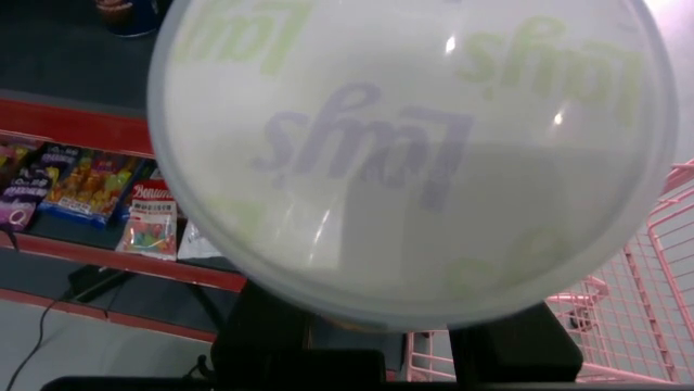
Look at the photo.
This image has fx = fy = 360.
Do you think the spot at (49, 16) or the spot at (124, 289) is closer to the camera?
It looks like the spot at (49, 16) is nearer.
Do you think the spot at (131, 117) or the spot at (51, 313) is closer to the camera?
It looks like the spot at (131, 117) is nearer.
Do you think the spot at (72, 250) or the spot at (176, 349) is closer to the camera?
It looks like the spot at (72, 250) is nearer.
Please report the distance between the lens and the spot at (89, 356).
Roughly 1087 millimetres.
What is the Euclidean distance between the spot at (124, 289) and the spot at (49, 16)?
The distance is about 848 millimetres.
